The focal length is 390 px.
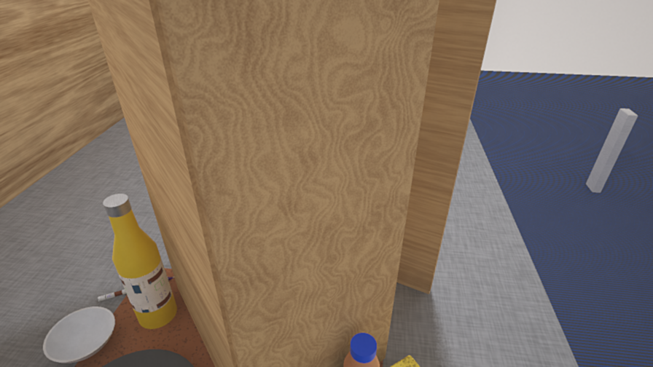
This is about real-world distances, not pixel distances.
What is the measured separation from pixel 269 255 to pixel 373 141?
0.131 meters

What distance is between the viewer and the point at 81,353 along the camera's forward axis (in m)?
0.570

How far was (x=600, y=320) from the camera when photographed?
1.701 meters

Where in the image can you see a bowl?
(79, 335)

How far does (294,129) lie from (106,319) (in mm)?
525

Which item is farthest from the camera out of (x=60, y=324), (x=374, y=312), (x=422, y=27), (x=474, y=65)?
(x=60, y=324)

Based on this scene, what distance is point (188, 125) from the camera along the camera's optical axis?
0.231 metres

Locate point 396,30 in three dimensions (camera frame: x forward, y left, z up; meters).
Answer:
(0.290, -0.053, 0.115)

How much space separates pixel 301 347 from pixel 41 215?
2.447 feet

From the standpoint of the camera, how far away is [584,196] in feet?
8.157

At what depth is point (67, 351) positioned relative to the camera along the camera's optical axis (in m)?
0.573

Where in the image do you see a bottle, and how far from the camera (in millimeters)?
(139, 266), 538 millimeters

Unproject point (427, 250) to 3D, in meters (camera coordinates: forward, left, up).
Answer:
(0.619, -0.162, -0.108)

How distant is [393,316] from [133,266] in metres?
0.404

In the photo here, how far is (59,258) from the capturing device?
0.739 meters

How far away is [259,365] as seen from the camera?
1.283 feet

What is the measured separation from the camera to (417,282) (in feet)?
2.177

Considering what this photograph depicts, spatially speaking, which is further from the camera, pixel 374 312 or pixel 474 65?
pixel 374 312

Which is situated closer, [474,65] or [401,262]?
[474,65]
